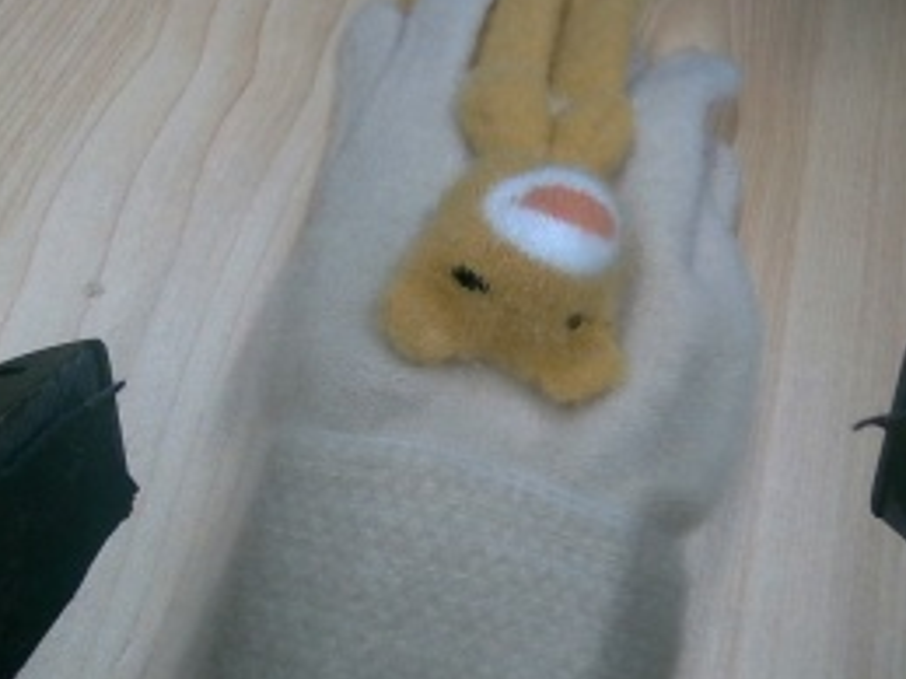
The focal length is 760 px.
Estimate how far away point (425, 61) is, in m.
0.163
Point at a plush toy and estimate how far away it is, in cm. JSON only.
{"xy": [501, 295], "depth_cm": 11.4}
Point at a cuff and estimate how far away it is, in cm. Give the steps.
Pixel: (446, 635)
Endpoints: (227, 588), (670, 671)
Size in pixels = sqrt((670 - 227)^2 + (671 - 588)^2) = 451 px
True size ≈ 6.7 cm
Depth = focal length * true size / size in pixels = 760 * 6.7 / 451 = 11.3 cm
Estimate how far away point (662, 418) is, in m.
0.123
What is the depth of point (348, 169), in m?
0.146
